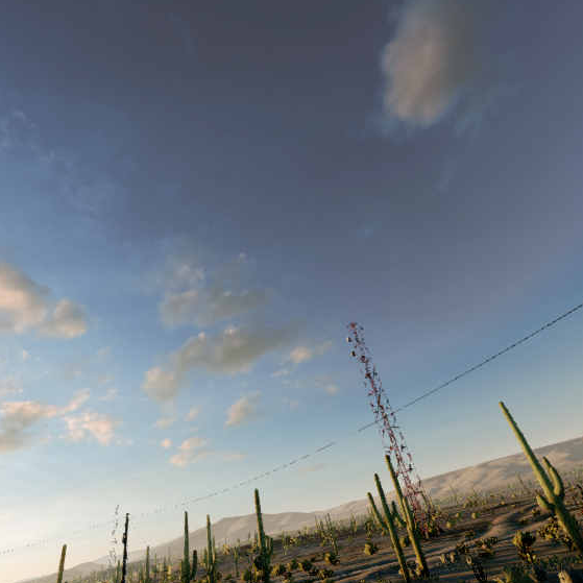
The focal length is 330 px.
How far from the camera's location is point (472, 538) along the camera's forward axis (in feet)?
174

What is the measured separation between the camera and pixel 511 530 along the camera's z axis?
2046 inches

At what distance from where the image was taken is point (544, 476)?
71.0 feet

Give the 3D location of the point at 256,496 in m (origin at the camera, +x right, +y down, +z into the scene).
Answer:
(-3.54, 21.46, 32.91)

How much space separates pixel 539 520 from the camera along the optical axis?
5971 centimetres

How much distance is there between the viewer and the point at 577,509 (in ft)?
202

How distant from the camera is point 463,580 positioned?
22.1 meters

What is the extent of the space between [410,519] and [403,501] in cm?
155

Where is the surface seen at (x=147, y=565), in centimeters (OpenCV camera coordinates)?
(-2827, 5519, 6355)

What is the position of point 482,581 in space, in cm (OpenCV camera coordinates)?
(1300, 2003, 2128)

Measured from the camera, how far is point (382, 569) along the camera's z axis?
3445 centimetres

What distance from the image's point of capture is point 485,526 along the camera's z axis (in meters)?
67.0

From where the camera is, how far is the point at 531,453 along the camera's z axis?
889 inches

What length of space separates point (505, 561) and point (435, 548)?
28.8 metres
